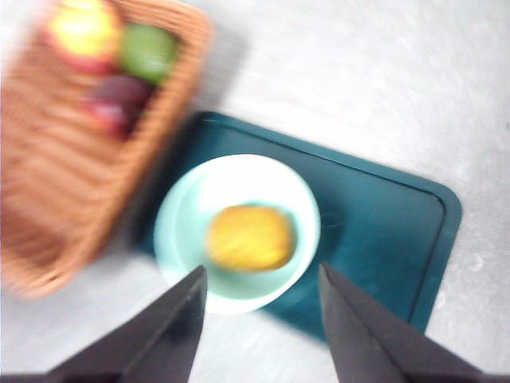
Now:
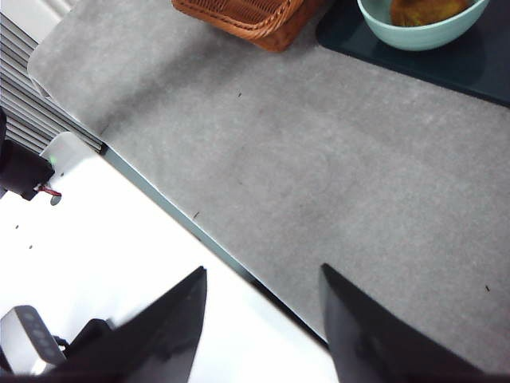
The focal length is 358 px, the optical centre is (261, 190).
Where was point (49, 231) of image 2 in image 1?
out of view
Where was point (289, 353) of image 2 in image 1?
out of view
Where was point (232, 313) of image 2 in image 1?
out of view
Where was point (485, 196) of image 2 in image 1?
out of view
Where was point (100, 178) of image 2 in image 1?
out of view
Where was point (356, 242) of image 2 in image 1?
out of view
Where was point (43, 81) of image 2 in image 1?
out of view
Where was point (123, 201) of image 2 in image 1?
out of view
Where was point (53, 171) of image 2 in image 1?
out of view
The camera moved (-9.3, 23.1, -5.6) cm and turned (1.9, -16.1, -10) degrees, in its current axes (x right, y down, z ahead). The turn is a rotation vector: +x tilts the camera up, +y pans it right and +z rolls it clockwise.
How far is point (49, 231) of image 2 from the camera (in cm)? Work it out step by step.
In image 1: out of view, so can't triangulate
Estimated depth ≈ 46.5 cm
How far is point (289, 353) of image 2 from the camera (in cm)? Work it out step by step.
In image 1: out of view, so can't triangulate
Estimated depth ≈ 30.1 cm
